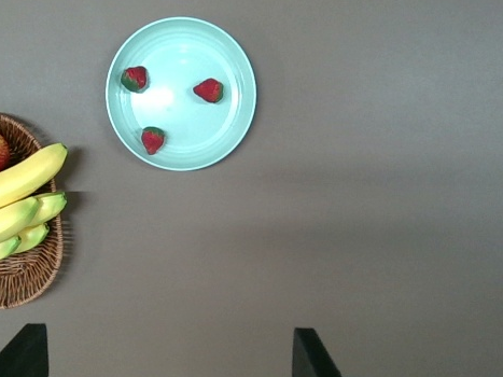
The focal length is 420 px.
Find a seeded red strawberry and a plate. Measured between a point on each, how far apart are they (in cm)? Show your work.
Seeded red strawberry: at (135, 78), depth ≈ 53.8 cm
Plate: at (183, 51), depth ≈ 55.8 cm
Difference across the image ≈ 7.4 cm
Depth difference = 55.8 − 53.8 = 2.0 cm
Total distance = √(difference across the image² + depth difference²) = √(7.4² + 2.0²) = 7.7 cm
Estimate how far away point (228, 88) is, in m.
0.56
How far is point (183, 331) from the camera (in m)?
0.63
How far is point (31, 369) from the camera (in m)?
0.14
